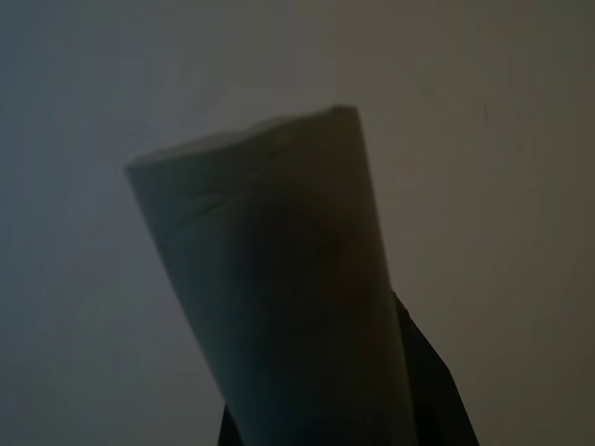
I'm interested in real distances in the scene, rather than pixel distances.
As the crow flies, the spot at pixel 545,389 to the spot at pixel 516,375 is 0.030 m.
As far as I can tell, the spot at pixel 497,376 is 0.257 m from the camera.
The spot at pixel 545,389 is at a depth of 0.268 m.
